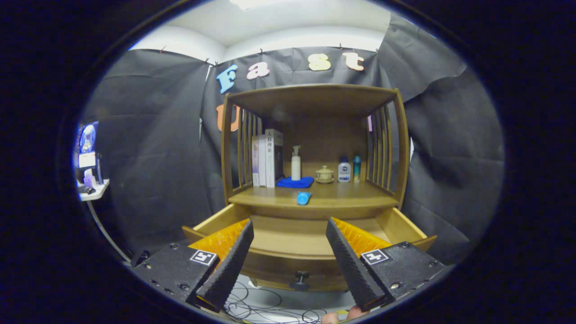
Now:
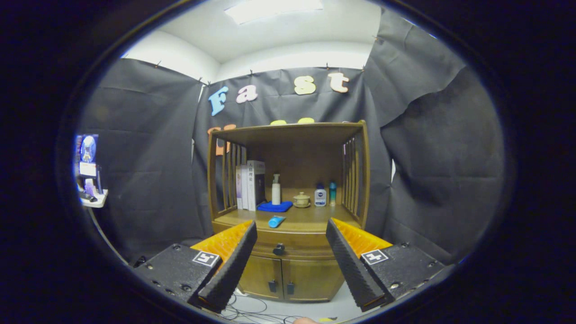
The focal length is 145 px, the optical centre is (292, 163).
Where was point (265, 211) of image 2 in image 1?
[285, 187]
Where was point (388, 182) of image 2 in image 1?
[408, 161]
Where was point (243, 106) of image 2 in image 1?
[254, 82]
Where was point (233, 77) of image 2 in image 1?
[242, 56]
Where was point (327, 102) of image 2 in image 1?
[343, 78]
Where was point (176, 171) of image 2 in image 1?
[183, 151]
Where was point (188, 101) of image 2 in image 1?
[194, 81]
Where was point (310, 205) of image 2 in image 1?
[333, 181]
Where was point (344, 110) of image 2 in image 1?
hidden
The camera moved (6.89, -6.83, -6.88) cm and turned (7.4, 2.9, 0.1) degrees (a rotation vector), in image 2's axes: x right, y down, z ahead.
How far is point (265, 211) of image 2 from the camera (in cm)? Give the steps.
Same point in image 1: (285, 187)
Lens distortion: too large to triangulate
Estimated depth ≈ 62.9 cm
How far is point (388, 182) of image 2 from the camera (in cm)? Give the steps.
Same point in image 1: (408, 161)
Lens distortion: too large to triangulate
Estimated depth ≈ 88.4 cm
